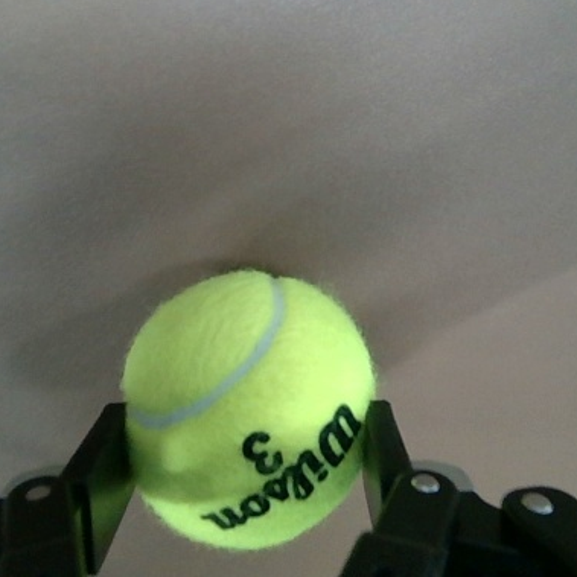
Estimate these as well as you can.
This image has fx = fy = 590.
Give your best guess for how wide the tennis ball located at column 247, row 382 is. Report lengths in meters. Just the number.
0.058
